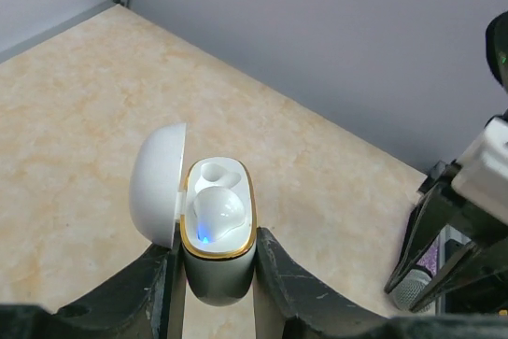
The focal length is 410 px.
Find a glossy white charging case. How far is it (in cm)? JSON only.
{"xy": [204, 203], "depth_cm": 11.5}
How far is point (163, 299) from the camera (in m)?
0.09
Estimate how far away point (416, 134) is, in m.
0.79
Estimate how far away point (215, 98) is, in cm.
69.5
